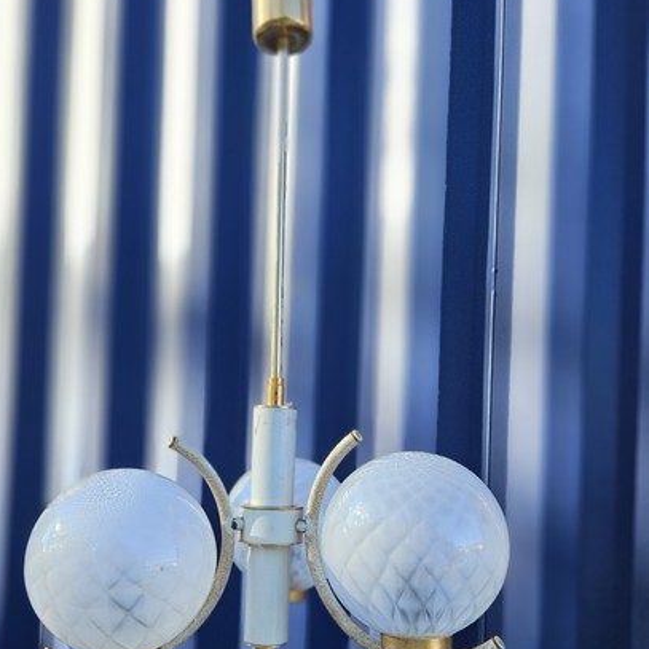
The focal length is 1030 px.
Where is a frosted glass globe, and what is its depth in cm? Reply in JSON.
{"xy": [120, 563], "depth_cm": 75.9}
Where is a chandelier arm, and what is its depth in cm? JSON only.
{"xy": [340, 609], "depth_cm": 82.9}
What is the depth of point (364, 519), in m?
0.790
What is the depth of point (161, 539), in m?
0.776
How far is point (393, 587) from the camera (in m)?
0.776
